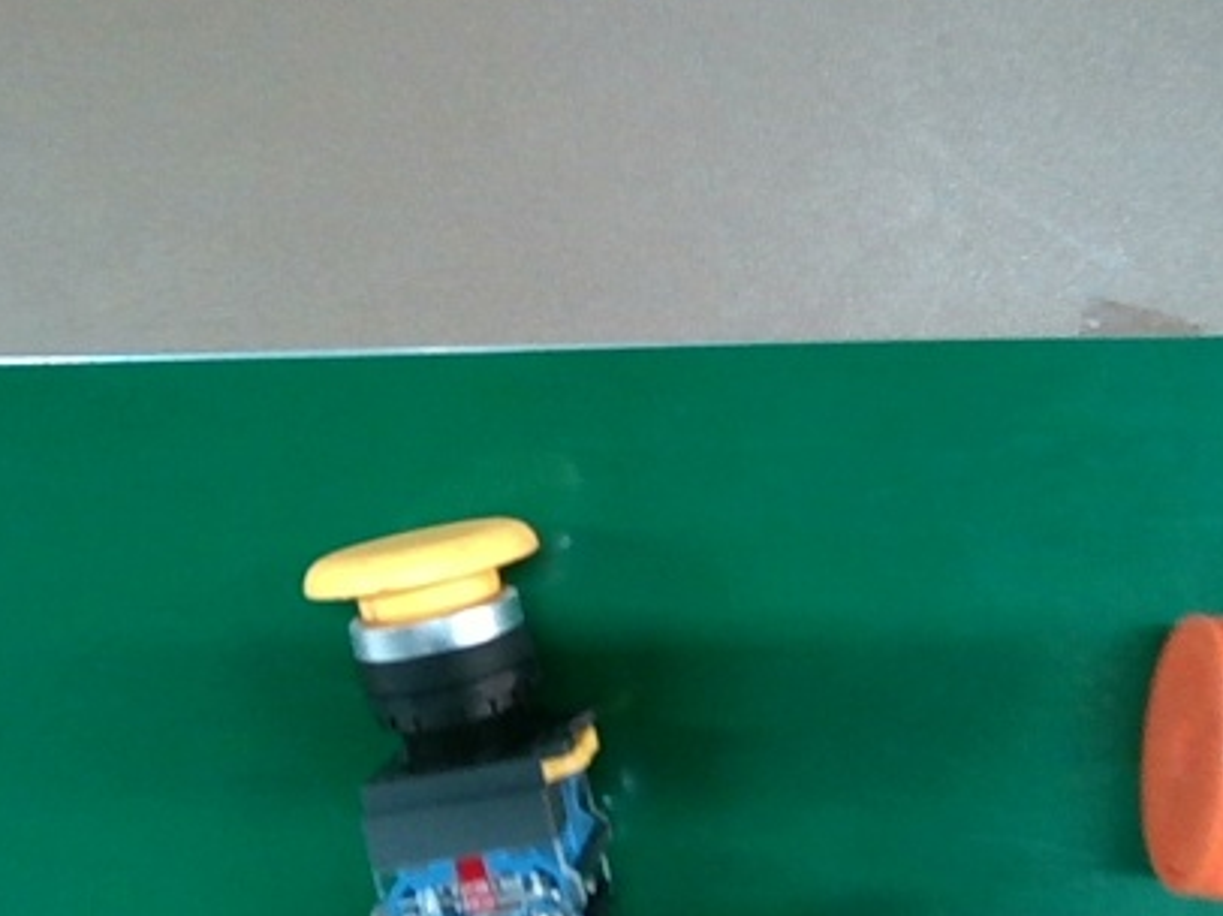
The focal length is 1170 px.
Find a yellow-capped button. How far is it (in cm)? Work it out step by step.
Location: (423, 574)
Opposite edges: (319, 600), (538, 545)
Apparent size = sqrt((538 - 319)^2 + (600 - 545)^2) = 226 px
Actual size: about 3.8 cm
Distance = focal length * actual size / apparent size = 1170 * 3.8 / 226 = 19.7 cm
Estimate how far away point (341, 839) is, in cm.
21.7
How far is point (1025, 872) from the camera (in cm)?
20.9
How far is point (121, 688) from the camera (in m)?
0.216
